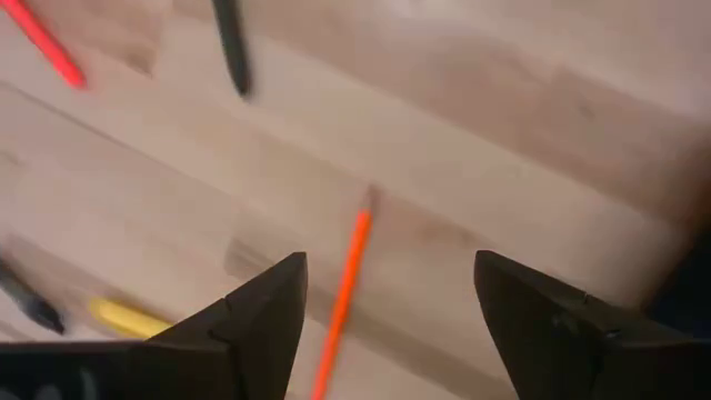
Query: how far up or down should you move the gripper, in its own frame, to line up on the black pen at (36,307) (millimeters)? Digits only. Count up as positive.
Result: -97
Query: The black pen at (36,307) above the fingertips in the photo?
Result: no
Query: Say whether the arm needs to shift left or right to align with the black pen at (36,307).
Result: left
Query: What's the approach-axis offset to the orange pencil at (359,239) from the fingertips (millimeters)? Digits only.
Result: 77
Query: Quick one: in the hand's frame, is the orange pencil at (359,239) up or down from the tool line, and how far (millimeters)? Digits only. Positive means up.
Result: -30
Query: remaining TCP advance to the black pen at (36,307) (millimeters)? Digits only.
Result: 107
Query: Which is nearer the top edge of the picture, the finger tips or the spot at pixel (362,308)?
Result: the finger tips
